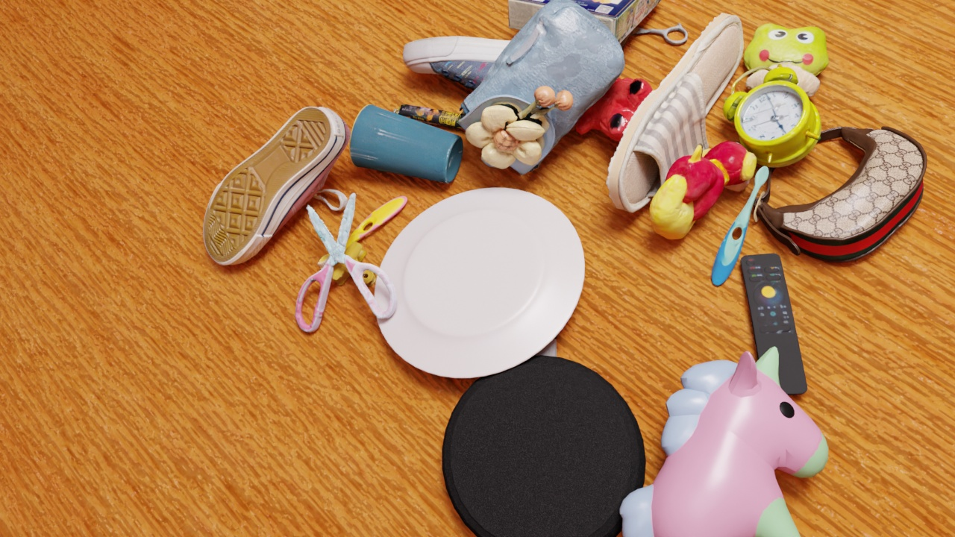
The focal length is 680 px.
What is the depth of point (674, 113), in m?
0.726
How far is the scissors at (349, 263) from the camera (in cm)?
77.7
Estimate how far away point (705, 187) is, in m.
0.692
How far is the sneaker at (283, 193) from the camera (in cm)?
83.4
